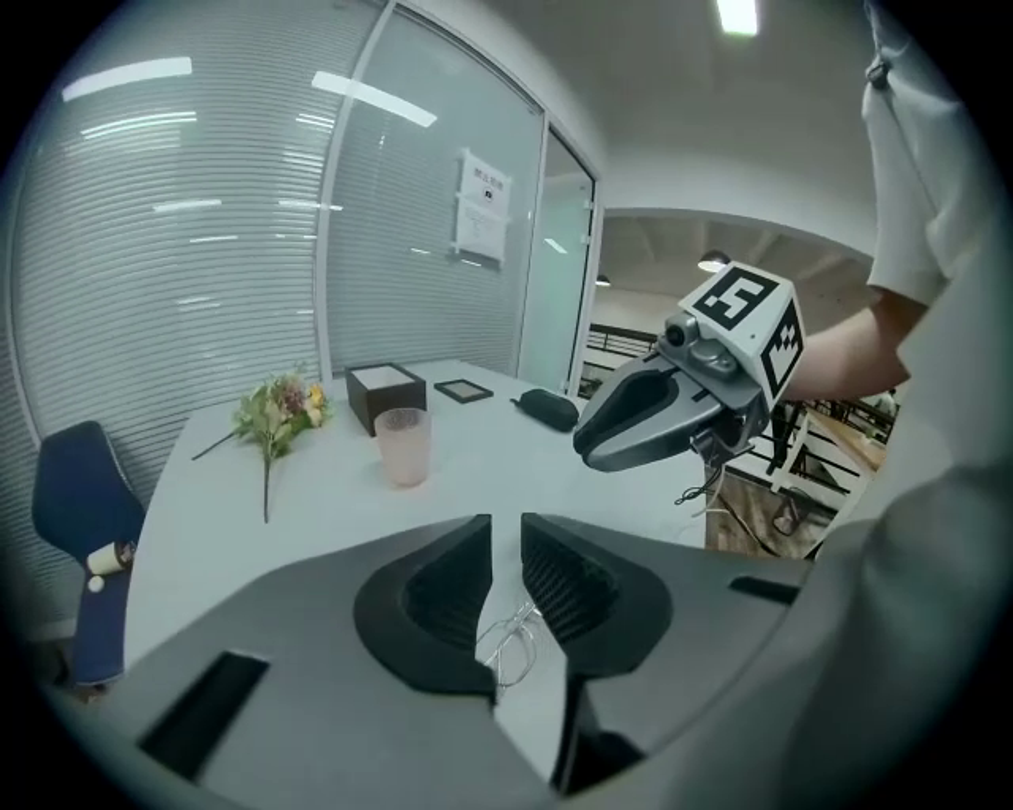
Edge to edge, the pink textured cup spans 6.4 centimeters.
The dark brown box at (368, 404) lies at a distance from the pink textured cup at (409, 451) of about 17.6 centimeters.
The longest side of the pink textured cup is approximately 11.2 centimeters.
